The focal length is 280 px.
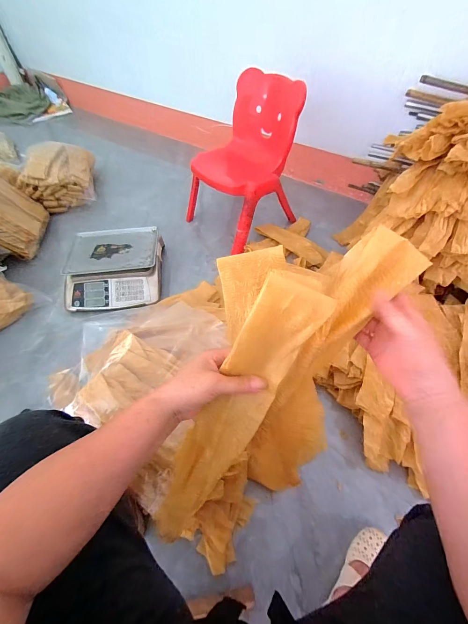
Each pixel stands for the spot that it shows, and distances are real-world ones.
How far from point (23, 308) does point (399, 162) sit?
4.531 ft

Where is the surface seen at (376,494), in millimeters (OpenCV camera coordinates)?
(345, 442, 677)

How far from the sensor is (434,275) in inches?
32.54

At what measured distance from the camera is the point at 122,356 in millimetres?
698

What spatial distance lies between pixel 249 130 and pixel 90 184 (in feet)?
2.812

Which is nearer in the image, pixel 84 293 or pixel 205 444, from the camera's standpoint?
pixel 205 444

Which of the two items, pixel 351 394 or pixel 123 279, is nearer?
pixel 351 394

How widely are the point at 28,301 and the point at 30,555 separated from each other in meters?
0.979

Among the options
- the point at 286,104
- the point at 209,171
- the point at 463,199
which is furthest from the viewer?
the point at 209,171

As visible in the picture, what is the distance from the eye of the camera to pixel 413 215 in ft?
2.613

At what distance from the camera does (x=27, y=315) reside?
1006 mm

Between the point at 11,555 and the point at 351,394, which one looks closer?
the point at 11,555

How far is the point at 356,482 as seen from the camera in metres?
0.688

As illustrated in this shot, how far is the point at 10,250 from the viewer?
109.8cm

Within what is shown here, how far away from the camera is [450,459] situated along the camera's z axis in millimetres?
262

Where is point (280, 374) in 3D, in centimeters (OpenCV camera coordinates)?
(5.4, 7.3, 32.6)

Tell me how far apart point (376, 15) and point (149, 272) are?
128.6cm

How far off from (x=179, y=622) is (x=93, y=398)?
433 millimetres

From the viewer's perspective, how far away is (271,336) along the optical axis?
0.308 meters

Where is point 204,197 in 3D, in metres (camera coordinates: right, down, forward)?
(-0.145, -0.560, 1.366)

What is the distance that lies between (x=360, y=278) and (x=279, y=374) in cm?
14.6

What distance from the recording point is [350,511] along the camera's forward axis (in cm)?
65.6

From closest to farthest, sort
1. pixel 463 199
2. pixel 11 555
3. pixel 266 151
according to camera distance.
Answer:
pixel 11 555 < pixel 463 199 < pixel 266 151
